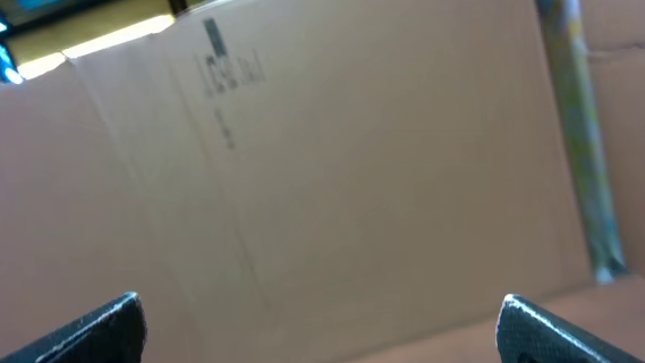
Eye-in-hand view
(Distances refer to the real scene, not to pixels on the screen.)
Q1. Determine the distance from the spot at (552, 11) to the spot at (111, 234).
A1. In the real scene, the spot at (552, 11) and the spot at (111, 234) are separated by 930 mm, point to point.

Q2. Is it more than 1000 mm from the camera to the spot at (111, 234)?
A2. no

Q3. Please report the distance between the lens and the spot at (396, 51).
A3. From the lens, the spot at (396, 51) is about 664 mm away.

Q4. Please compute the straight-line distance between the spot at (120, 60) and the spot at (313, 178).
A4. The estimated distance from the spot at (313, 178) to the spot at (120, 60) is 409 mm.

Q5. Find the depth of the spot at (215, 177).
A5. The depth of the spot at (215, 177) is 703 mm.

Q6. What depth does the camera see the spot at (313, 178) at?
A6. The spot at (313, 178) sits 709 mm from the camera.

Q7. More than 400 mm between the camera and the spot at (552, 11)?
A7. yes

